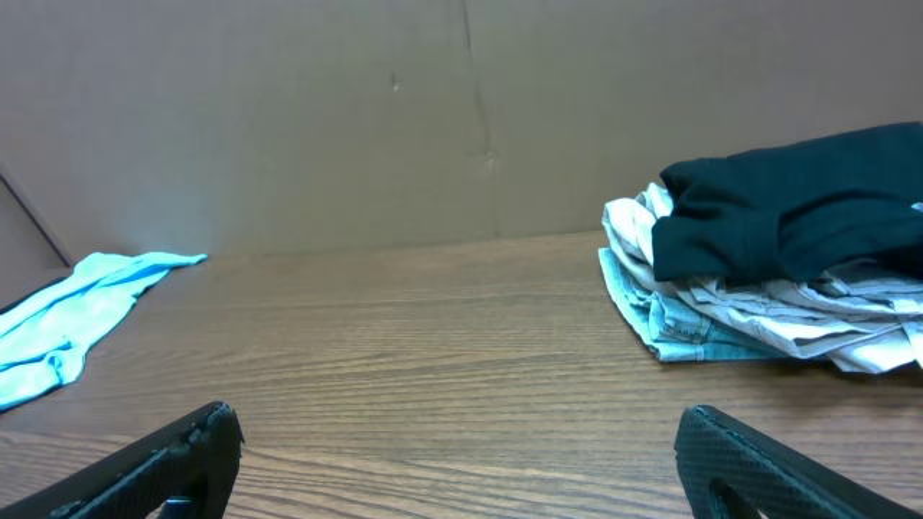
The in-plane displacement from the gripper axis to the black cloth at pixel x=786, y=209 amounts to 8 in to the right and 1 in down.
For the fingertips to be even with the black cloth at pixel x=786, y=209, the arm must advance 9 in.
